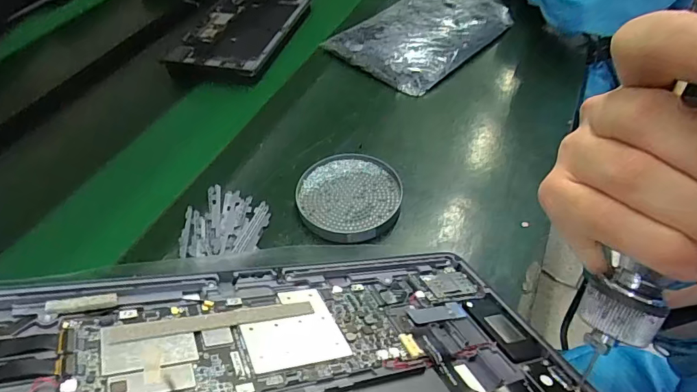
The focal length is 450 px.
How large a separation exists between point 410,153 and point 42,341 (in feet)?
1.492

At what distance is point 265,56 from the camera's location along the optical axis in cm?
68.4

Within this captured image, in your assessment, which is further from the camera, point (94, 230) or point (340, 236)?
point (94, 230)

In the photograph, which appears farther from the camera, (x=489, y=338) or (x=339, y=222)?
(x=339, y=222)

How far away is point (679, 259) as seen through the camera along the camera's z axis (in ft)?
0.483

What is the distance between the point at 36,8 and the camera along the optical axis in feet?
2.800

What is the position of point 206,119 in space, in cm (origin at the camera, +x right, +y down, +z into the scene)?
(-20.0, -10.7, 63.7)

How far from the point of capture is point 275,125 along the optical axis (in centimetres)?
59.2

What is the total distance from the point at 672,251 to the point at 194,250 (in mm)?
409

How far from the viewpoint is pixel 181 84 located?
68.2cm

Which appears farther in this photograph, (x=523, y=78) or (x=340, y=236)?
(x=523, y=78)

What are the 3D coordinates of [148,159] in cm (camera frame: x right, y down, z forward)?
(-26.6, -4.9, 60.4)

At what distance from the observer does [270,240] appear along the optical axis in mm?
474

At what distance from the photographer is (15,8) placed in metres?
0.836

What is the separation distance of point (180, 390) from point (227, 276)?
2.28 inches

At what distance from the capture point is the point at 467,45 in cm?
68.3

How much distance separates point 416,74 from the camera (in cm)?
63.8

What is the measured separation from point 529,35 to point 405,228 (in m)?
0.456

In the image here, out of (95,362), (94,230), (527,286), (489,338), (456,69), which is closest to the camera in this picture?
(95,362)

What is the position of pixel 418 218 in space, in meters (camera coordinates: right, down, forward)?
(0.075, 0.024, 0.488)

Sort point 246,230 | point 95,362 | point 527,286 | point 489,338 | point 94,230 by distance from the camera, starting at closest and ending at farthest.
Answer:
1. point 95,362
2. point 489,338
3. point 527,286
4. point 246,230
5. point 94,230

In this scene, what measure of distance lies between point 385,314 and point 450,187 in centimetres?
33.7

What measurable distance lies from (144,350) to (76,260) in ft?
1.510
